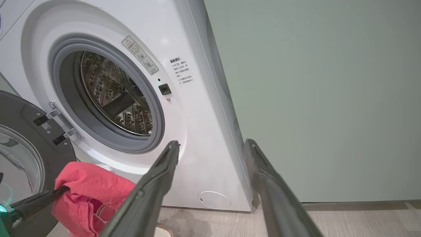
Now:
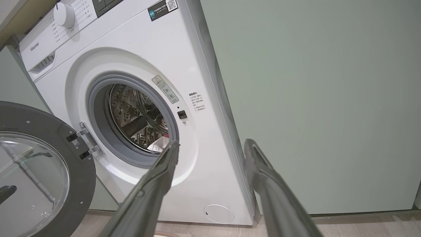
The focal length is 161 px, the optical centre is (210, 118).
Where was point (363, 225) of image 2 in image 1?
[373, 212]
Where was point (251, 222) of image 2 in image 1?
[249, 208]
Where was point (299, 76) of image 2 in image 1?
[322, 31]
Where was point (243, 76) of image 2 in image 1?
[243, 33]
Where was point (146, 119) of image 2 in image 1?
[133, 96]
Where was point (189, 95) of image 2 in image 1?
[171, 62]
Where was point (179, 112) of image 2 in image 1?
[160, 86]
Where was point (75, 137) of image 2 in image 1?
[45, 119]
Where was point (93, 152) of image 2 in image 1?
[70, 136]
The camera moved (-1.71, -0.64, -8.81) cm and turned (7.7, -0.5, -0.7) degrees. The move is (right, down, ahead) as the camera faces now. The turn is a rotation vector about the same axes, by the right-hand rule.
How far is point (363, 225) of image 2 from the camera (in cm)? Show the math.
Same point in image 1: (373, 212)
Lens distortion: too large to triangulate
Depth ≈ 47.5 cm
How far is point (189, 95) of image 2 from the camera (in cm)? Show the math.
Same point in image 1: (171, 62)
Lens distortion: small
With the camera's turn undone = (171, 62) rotated by (-7.7, 0.5, 0.7) degrees = (174, 85)
Parallax in x = 174 − 189 = -15 px
Pixels from centre = 174 − 210 = -36 px
Depth = (focal length × move right − pixels from centre × move ahead) ÷ parallax = (161 × (-1.71) − (-36) × (-8.81)) ÷ (-15) = (-275.31 − 317.16) ÷ (-15) = -592.47 ÷ (-15) = 39.5 cm
